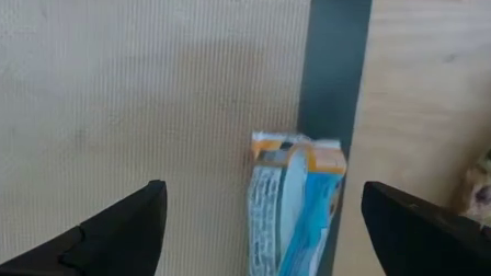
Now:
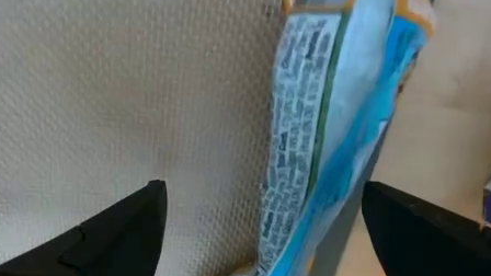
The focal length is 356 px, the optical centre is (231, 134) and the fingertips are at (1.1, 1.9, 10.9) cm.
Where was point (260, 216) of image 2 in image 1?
out of view
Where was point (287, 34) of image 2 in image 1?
[254, 178]
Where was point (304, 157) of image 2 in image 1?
[270, 256]
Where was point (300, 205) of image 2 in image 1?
out of view
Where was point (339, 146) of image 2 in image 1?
[288, 248]
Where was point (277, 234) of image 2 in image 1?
out of view
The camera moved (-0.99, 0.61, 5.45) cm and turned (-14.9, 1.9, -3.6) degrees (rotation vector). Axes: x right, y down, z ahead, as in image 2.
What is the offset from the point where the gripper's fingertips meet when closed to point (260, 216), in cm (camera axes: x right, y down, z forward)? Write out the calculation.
Same point in image 1: out of view, so can't triangulate
Depth ~ 10.8 cm
Right of the camera = (x - centre x) * depth / focal length = (260 - 231) * 10.8 / 356 = 0.9 cm
Down from the camera = (y - centre y) * depth / focal length = (216 - 134) * 10.8 / 356 = 2.5 cm
Offset = (right, down, depth) - fingertips = (0.9, 2.5, 10.8) - (1.1, 1.9, 10.9) = (-0.2, 0.6, -0.1) cm
Would closing now pinch that exact spot? yes
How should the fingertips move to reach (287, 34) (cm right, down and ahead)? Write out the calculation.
Same point in image 1: (254, 178)
Lens distortion: small
Corrected for the turn = (254, 178) rotated by (14.9, -1.9, 3.6) degrees = (242, 86)
Disparity in y = 86 - 34 = 52 px
Pixels from centre = 86 - 134 = -48 px
Depth = (focal length * move down - pixels from centre * move ahead) / disparity = (356 * 0.61 - (-48) * 5.45) / 52 = (217.16 - (-261.6)) / 52 = 478.76 / 52 = 9.2 cm
Right of the camera = (x - centre x) * depth / focal length = (287 - 231) * 9.2 / 356 = 1.4 cm
Down from the camera = (y - centre y) * depth / focal length = (34 - 134) * 9.2 / 356 = -2.6 cm
Offset = (right, down, depth) - fingertips = (1.4, -2.6, 9.2) - (1.1, 1.9, 10.9) = (0.3, -4.5, -1.7) cm
Would closing now pinch that exact spot? no
